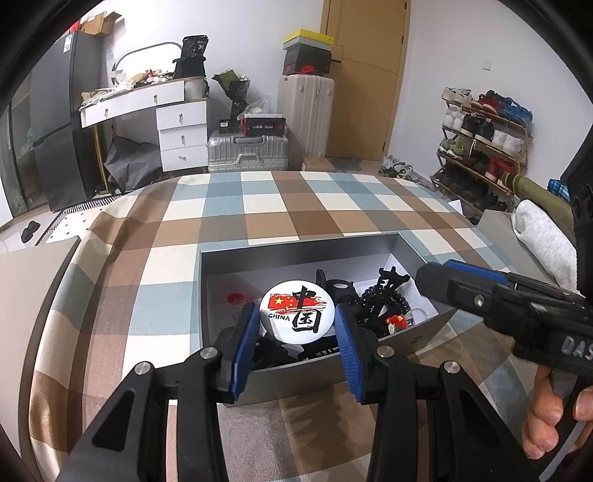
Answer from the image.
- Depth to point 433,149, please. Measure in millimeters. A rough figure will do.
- 1553 millimeters
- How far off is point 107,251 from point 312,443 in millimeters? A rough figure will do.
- 296 millimeters
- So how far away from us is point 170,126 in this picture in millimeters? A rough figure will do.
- 1123 millimeters
